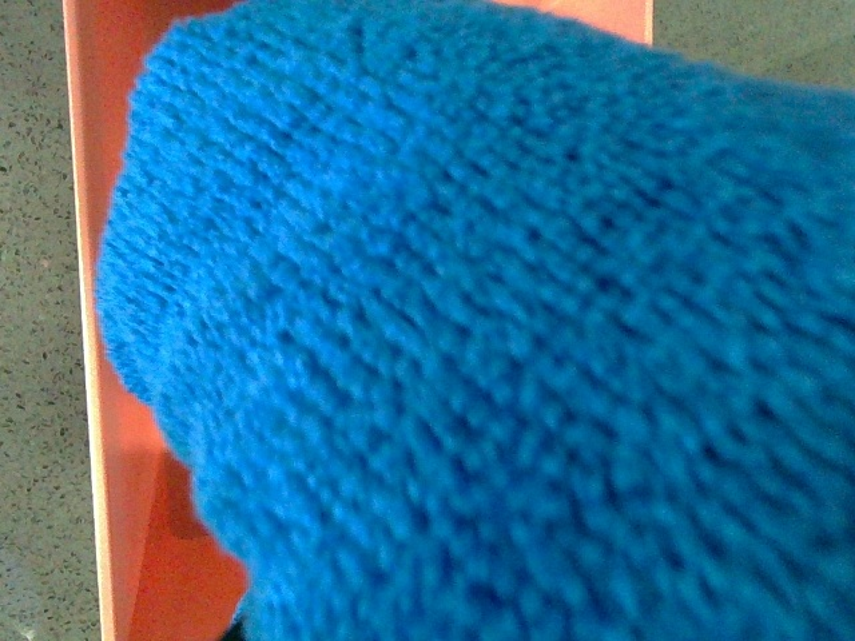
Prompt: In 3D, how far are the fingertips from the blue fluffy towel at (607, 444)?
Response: 1.1 in.

